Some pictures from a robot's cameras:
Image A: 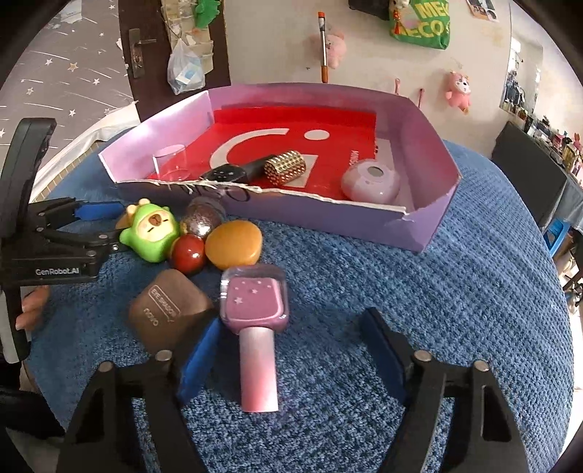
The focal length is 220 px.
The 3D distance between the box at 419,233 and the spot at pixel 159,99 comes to 110.3 cm.
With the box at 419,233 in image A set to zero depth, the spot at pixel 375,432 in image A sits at -5.1 cm.
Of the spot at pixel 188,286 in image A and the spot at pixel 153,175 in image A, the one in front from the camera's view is the spot at pixel 188,286 in image A.
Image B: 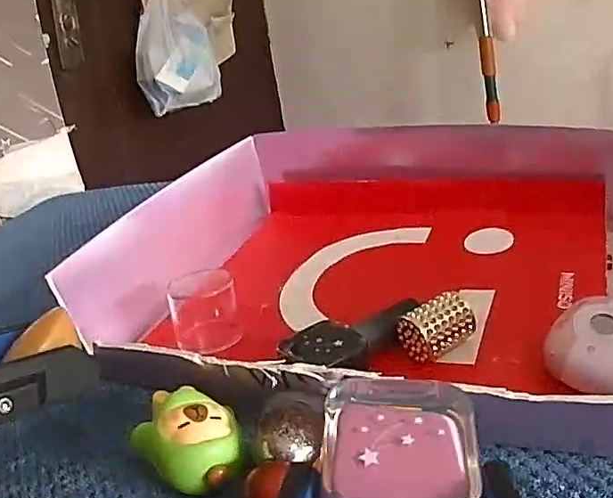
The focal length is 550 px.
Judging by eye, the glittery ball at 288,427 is 19.8 cm from the camera.
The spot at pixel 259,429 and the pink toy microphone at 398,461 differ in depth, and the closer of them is the pink toy microphone at 398,461.
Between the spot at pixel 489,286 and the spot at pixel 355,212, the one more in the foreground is the spot at pixel 489,286.
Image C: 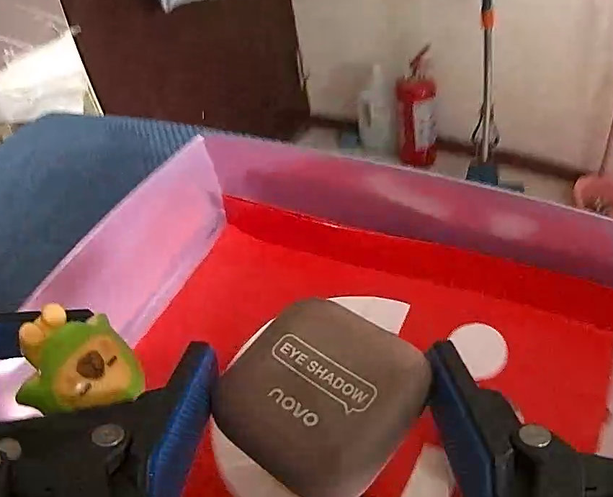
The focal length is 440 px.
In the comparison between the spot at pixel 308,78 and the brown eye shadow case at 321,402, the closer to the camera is the brown eye shadow case at 321,402.
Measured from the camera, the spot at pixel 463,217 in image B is 36.4 cm away.
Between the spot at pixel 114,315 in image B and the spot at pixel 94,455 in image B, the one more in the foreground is the spot at pixel 94,455 in image B.
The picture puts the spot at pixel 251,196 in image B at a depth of 42.9 cm.
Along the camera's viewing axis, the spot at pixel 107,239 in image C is 22.0 cm out.
